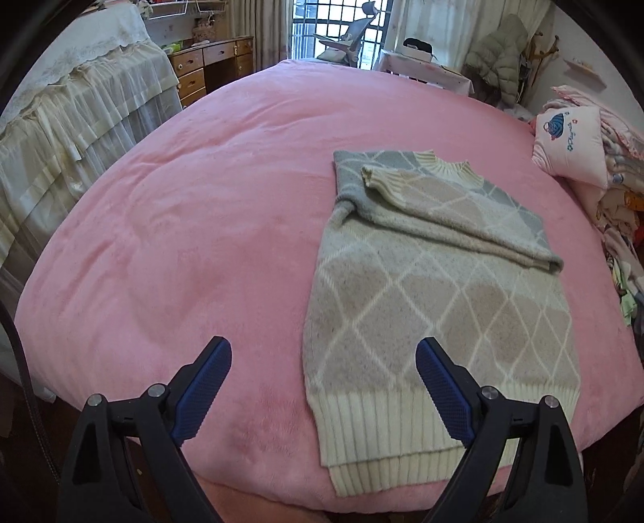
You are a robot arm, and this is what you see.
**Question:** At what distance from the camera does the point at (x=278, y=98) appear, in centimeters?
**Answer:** 56.5

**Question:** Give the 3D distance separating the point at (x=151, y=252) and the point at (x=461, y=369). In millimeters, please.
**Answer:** 320

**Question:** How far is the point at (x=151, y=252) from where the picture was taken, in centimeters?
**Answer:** 25.3

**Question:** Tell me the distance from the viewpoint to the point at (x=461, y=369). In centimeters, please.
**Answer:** 8.2

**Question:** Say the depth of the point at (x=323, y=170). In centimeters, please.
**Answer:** 37.4

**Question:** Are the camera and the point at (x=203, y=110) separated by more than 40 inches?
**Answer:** nope

